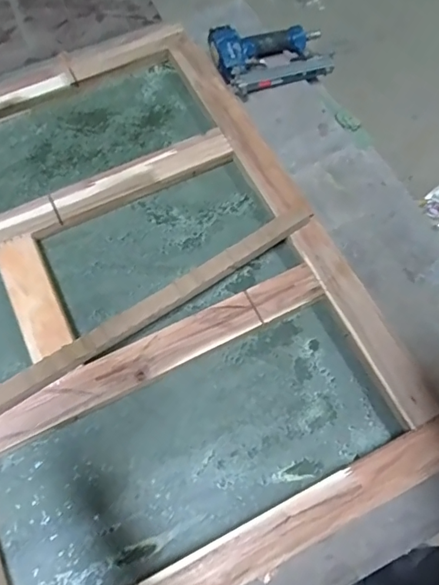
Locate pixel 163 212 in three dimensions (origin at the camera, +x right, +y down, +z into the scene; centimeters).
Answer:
(-8.5, -12.1, 70.4)

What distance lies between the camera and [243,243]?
628mm

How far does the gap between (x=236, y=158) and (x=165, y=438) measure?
426 millimetres

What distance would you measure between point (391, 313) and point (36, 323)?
1.575 ft

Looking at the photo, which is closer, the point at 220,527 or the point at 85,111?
the point at 220,527

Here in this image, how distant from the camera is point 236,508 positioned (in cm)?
54.6

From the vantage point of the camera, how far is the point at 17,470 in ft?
1.853

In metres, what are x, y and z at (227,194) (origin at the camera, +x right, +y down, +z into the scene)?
(0.012, -0.151, 0.720)

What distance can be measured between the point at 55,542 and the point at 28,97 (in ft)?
2.152

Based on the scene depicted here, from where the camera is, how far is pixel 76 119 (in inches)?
30.66

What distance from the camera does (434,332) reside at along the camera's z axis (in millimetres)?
646

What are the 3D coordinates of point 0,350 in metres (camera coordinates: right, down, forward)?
(-0.291, 0.077, 0.623)

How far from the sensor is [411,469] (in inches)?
21.19

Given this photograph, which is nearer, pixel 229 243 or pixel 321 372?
pixel 321 372

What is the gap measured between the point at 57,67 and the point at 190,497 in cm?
70.2

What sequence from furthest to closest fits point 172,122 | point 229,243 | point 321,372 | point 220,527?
1. point 172,122
2. point 229,243
3. point 321,372
4. point 220,527

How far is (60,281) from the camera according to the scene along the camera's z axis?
655 millimetres

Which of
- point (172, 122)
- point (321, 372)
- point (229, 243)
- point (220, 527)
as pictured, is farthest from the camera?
point (172, 122)

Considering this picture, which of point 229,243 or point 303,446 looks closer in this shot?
point 303,446

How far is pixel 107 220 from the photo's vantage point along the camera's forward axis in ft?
2.278

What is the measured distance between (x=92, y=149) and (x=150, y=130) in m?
0.099

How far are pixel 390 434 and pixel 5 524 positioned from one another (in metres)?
0.473

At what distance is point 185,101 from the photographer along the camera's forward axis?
0.788 meters
